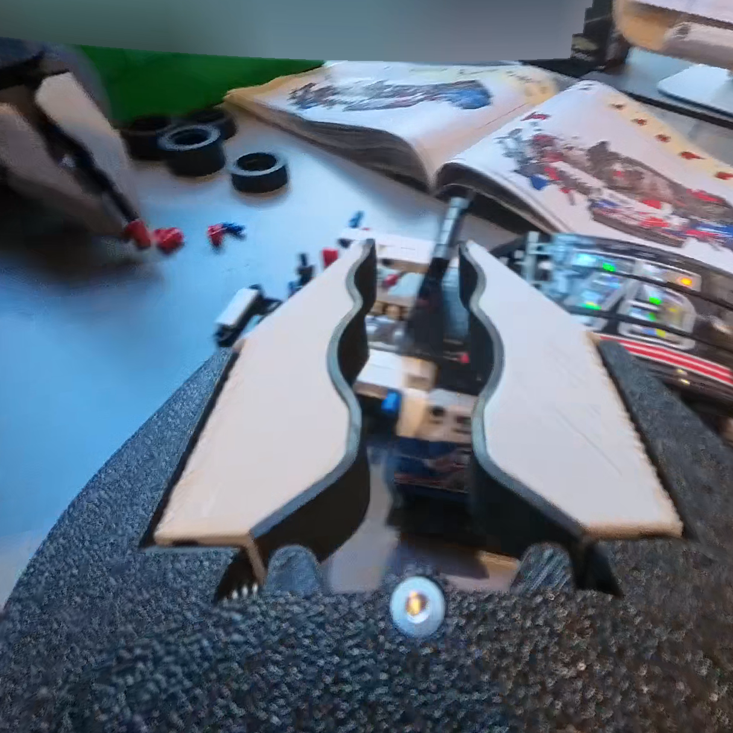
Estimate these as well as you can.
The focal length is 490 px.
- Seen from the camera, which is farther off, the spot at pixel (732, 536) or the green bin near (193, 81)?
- The green bin near (193, 81).
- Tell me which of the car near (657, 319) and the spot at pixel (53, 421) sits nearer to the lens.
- The car near (657, 319).
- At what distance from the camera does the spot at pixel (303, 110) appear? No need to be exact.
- About 403 millimetres.
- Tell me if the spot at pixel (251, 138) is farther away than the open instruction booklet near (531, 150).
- Yes.
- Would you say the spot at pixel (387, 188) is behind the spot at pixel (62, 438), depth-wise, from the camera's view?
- Yes.
